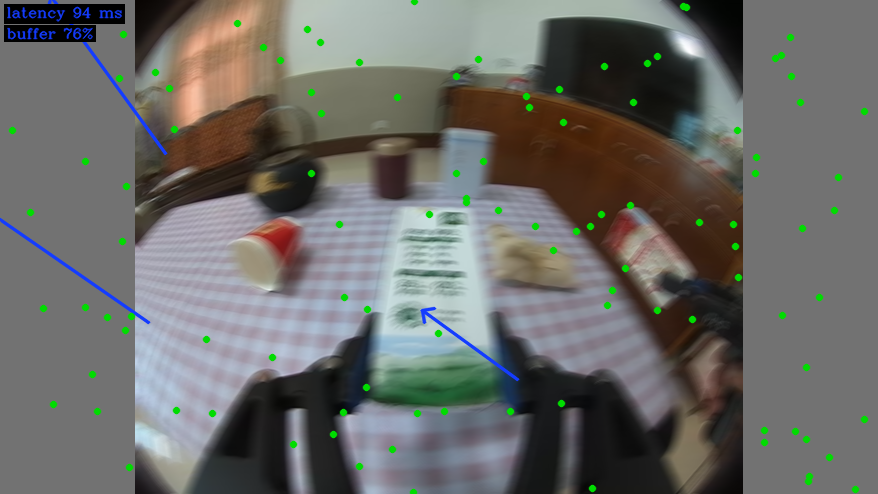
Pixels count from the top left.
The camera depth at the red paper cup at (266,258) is 19.4 centimeters.
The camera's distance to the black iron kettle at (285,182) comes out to 31.0 centimeters.
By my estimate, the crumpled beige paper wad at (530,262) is 23.5 centimeters from the camera.
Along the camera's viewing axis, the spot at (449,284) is 11.5 centimeters out.
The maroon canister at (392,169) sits 36.8 centimeters from the camera.
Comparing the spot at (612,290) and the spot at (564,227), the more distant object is the spot at (564,227).
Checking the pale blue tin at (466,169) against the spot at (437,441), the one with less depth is the spot at (437,441).
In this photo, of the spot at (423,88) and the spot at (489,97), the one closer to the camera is the spot at (489,97).
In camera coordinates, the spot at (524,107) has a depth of 111.0 centimeters.
